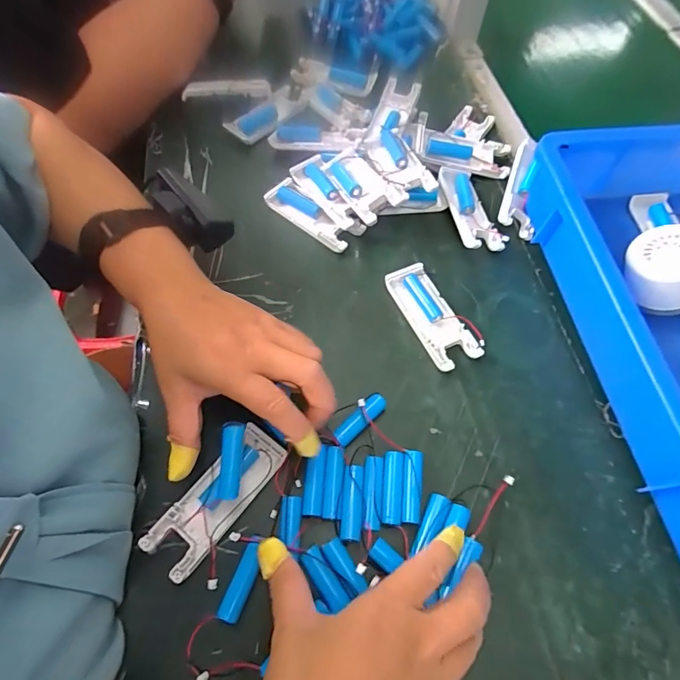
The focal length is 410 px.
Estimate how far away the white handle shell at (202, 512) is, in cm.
29.0
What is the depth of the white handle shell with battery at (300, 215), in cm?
42.2
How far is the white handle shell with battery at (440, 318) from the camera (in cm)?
36.9
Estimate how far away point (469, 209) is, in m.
0.411
